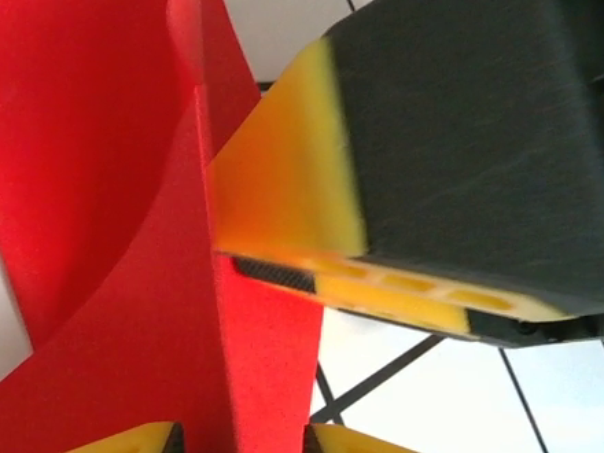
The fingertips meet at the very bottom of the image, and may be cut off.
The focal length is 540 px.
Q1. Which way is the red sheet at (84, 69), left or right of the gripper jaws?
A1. Left

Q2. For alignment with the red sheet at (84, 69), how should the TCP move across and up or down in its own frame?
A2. Left by 4.0 centimeters / up by 5.3 centimeters

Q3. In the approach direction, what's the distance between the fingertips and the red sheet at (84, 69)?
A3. 7.1 centimeters

